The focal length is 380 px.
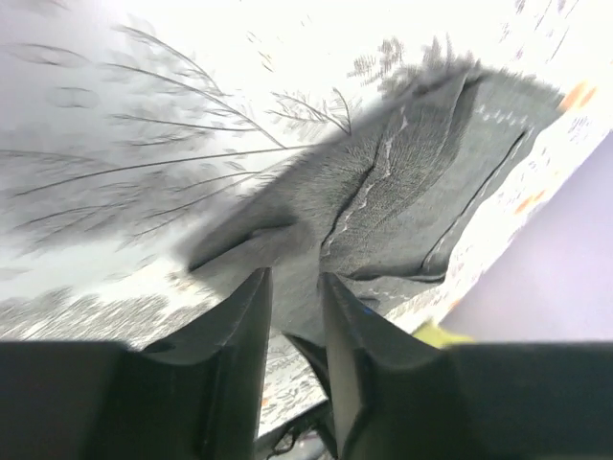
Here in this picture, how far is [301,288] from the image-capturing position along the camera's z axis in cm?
24.5

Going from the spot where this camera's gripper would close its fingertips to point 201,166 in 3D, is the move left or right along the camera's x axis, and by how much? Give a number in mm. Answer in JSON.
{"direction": "left", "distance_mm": 35}

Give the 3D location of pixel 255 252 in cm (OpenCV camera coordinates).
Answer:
(-2.2, 1.0, 19.3)

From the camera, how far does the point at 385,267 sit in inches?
12.56

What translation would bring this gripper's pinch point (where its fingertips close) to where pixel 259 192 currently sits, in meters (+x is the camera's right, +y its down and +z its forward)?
(-0.017, -0.037, 0.020)

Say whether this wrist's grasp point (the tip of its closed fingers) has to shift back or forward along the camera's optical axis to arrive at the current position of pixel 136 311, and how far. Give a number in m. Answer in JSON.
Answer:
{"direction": "forward", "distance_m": 0.025}

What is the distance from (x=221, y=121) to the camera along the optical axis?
0.133 metres

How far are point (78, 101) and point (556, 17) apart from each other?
26.2 cm

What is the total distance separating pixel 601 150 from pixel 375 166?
52.0 centimetres

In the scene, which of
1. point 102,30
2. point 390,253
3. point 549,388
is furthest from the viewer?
point 390,253

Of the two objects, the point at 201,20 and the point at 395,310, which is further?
the point at 395,310

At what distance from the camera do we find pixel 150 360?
1.58 inches

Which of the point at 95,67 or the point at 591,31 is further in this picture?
the point at 591,31

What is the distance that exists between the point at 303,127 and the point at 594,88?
1.098 feet

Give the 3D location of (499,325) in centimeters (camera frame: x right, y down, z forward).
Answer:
(36.0, 16.5, 66.8)

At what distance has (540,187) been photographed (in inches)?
18.15

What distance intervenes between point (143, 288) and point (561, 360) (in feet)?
0.535

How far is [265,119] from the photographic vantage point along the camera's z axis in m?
0.144

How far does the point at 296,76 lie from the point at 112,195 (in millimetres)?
78

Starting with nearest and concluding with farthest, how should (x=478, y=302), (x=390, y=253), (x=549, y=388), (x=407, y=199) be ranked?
(x=549, y=388)
(x=407, y=199)
(x=390, y=253)
(x=478, y=302)

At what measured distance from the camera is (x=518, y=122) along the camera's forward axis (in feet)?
0.901

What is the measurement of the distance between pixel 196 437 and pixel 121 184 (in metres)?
0.095

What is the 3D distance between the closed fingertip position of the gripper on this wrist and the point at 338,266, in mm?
120

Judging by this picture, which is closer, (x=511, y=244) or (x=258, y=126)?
(x=258, y=126)

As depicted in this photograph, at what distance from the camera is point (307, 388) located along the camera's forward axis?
444 mm

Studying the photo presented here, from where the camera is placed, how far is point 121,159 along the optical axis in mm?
121

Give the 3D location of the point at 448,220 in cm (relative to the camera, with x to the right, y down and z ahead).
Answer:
(13.3, -1.1, 33.3)
